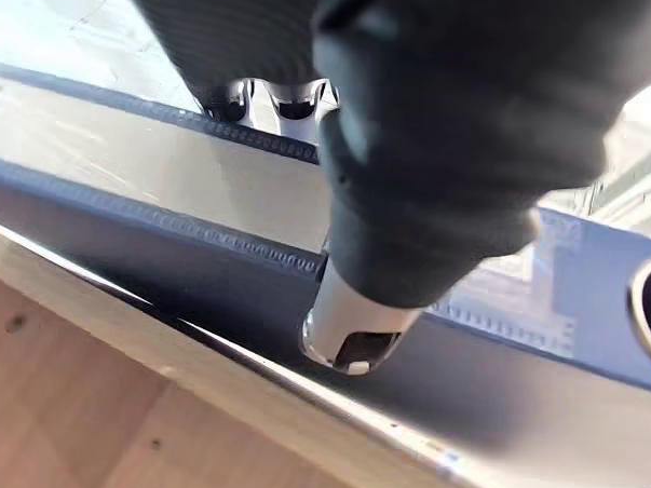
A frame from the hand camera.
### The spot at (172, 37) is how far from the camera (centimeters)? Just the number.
8.0

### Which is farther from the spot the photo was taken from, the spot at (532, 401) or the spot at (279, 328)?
spot at (279, 328)

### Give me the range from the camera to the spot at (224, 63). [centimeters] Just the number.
8.4

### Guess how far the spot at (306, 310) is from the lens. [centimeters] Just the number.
10.7

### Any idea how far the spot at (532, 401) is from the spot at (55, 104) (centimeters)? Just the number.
17.7

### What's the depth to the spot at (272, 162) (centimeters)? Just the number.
11.0

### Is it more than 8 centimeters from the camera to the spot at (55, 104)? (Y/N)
Y

